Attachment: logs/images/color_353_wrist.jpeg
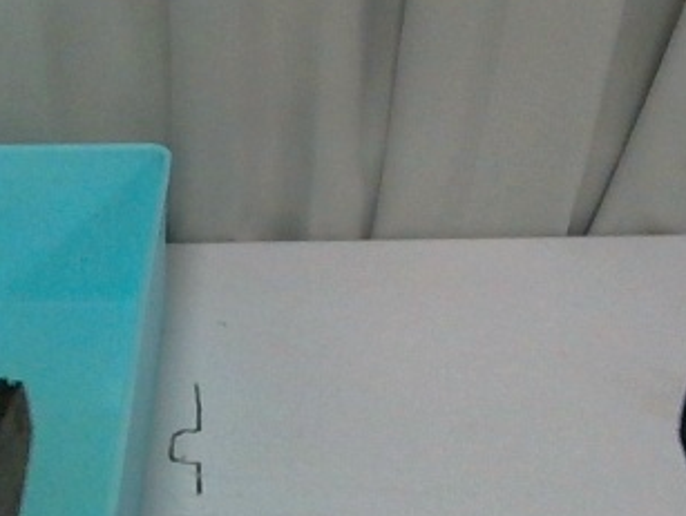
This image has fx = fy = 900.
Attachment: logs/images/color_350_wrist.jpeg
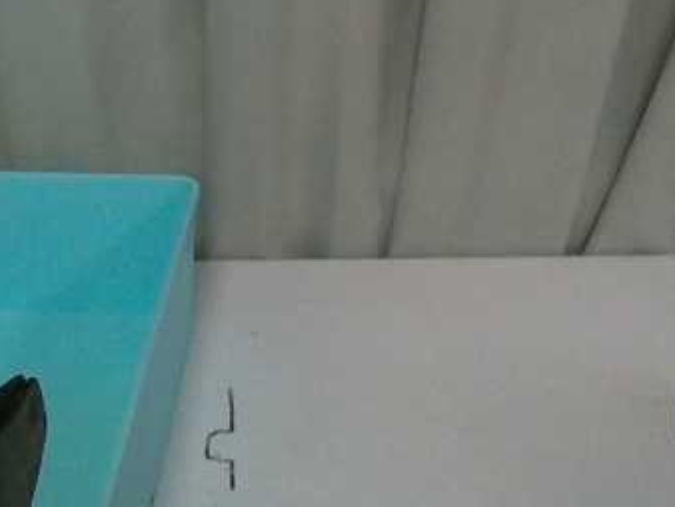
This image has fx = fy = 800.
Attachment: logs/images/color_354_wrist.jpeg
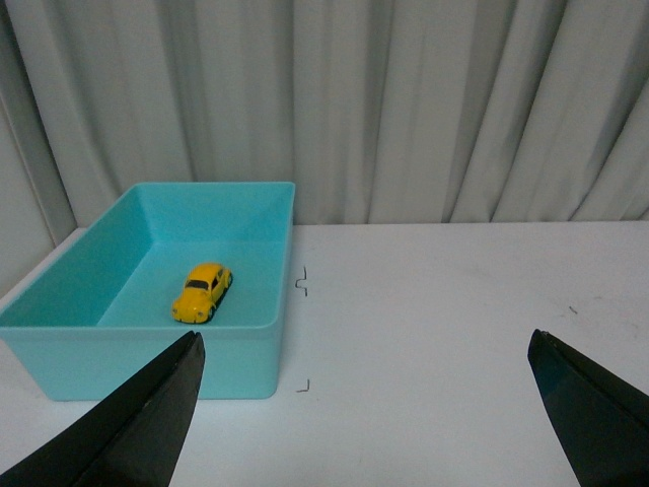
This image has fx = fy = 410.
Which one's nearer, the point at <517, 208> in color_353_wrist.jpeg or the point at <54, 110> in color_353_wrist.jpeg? The point at <54, 110> in color_353_wrist.jpeg, I think.
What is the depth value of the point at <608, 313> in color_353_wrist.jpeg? Roughly 53.4 centimeters.
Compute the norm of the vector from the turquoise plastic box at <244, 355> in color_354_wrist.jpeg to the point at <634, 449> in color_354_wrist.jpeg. About 30.0 centimeters.
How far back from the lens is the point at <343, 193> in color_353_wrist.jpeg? 55.0 centimeters, roughly.
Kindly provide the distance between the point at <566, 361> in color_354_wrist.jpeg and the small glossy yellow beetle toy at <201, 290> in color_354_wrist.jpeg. Around 41.6 centimeters, point to point.
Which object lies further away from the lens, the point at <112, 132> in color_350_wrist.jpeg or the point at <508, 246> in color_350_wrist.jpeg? I think the point at <508, 246> in color_350_wrist.jpeg.
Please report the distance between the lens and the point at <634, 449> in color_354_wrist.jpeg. Roughly 7.1 centimeters.
